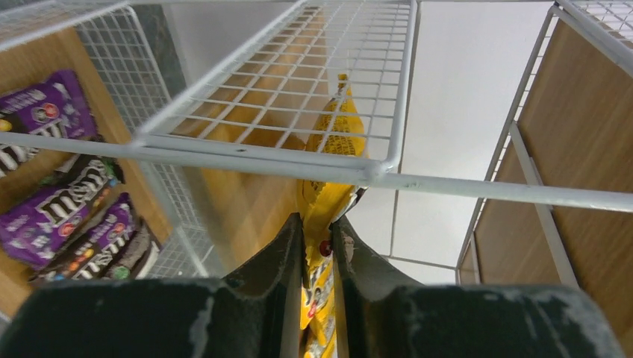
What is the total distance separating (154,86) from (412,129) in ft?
1.17

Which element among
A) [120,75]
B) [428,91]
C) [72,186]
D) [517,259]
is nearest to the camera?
[517,259]

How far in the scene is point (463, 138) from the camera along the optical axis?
1.524 ft

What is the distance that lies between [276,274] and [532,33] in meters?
0.43

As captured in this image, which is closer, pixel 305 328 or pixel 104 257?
pixel 305 328

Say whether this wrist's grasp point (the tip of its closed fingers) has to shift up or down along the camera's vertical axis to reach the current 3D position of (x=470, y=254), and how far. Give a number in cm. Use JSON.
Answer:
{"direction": "down", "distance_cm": 6.1}

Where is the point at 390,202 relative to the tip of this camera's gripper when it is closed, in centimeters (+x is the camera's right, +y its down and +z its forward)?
(12.3, 2.1, 41.6)

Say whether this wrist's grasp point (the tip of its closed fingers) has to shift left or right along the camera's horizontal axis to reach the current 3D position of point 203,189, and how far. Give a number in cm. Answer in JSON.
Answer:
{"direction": "left", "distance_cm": 4.2}

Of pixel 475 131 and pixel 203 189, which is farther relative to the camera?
pixel 475 131

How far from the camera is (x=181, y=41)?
0.46 m

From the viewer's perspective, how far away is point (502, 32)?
37.4 centimetres

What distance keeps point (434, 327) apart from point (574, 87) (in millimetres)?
207

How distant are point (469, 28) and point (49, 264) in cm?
49.4

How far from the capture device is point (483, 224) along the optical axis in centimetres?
31.8

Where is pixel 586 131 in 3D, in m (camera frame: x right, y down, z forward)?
(0.134, -0.024, 0.161)

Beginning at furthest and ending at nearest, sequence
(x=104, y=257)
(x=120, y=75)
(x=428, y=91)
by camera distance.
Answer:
(x=428, y=91) → (x=120, y=75) → (x=104, y=257)

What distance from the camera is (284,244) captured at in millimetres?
104

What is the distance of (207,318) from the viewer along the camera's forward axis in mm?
33

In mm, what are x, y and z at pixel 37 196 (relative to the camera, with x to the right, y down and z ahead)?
(-232, 13, 260)

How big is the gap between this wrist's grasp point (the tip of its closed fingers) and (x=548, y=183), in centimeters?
14.8

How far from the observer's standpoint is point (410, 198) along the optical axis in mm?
552

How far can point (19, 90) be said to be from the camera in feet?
0.81

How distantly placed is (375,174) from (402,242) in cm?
56.3

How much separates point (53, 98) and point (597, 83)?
1.227ft

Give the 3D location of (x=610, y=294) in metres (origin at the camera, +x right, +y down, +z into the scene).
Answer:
(0.119, 0.047, 0.131)

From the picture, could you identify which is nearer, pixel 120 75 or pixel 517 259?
pixel 517 259

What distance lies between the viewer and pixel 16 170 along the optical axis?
0.26m
